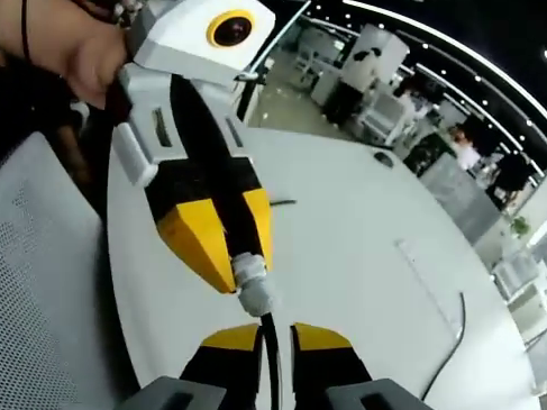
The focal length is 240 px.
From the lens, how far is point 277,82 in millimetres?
3965

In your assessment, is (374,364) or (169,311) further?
(374,364)

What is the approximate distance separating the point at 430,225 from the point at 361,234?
42.3cm

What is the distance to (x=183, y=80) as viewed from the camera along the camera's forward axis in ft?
0.443

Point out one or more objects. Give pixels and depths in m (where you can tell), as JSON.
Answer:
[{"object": "gland", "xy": [254, 278], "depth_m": 0.112}, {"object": "cable", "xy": [274, 379]}]

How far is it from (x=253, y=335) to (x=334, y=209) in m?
0.450

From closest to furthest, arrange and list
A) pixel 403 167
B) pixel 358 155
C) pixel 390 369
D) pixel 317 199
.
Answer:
pixel 390 369 < pixel 317 199 < pixel 358 155 < pixel 403 167

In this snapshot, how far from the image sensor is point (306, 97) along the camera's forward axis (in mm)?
3948

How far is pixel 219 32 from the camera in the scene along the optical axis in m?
0.101

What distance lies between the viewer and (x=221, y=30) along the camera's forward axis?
0.101 metres

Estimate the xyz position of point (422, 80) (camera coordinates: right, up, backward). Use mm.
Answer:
(2168, 1811, -2593)

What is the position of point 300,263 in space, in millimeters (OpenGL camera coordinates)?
(43, -93, -371)

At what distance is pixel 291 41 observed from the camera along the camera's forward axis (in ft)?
14.596

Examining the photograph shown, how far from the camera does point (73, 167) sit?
0.546 metres

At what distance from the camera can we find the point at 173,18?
81mm

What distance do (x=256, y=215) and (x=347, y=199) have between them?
0.482 metres

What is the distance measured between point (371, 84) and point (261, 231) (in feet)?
11.660

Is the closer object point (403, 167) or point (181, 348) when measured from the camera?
point (181, 348)
